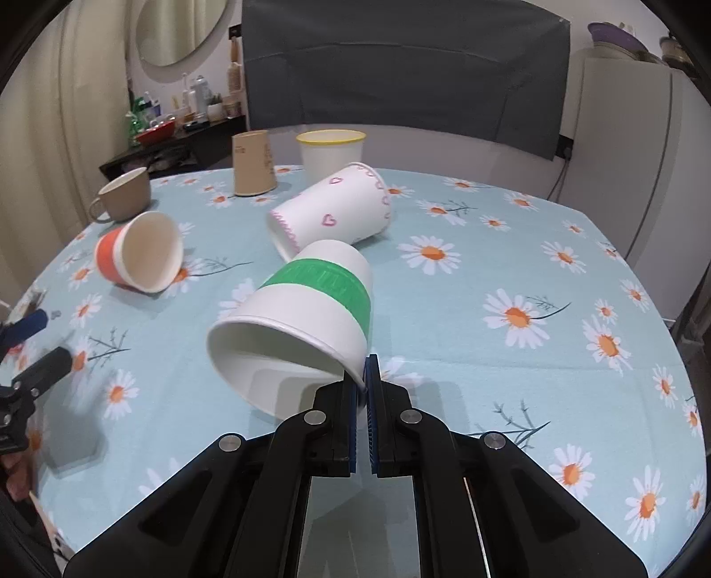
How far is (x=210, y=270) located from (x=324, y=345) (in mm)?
187

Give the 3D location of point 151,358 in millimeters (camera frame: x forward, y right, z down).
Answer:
(156, -149, 45)

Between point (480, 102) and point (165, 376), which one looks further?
point (480, 102)

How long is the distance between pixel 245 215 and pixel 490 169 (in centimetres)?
87.8

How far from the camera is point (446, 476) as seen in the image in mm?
51

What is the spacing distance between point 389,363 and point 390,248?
0.409 feet

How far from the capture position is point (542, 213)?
0.349 metres

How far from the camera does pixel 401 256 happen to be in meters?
0.244

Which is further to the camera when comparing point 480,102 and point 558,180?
point 558,180

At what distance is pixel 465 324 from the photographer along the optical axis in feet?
0.610

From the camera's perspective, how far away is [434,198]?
0.346 m

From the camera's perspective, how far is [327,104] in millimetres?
778

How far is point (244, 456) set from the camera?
60mm

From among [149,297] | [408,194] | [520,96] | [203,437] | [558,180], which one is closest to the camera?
[203,437]

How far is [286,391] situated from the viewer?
0.136 m

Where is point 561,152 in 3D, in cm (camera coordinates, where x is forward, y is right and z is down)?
(68.0, 75.5, -52.6)

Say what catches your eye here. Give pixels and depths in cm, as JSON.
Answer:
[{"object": "green-banded cup", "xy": [310, 306], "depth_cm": 10.2}]

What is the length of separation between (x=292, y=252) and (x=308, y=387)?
0.112 meters
